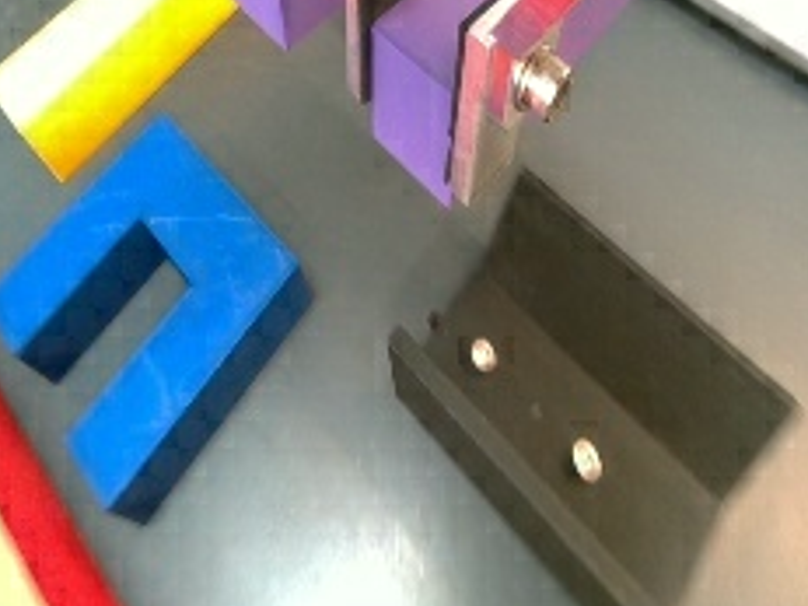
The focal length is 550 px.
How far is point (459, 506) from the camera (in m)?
0.22
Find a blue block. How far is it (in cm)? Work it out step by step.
Position in the image: (162, 201)
Edge pixels: (50, 229), (231, 405)
Size in the image = sqrt((231 - 50)^2 + (405 - 229)^2) = 252 px
Physical size ≈ 10.4 cm
Depth = focal length * physical size / size in the image = 550 * 10.4 / 252 = 22.7 cm
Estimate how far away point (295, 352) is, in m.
0.25
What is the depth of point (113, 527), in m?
0.23
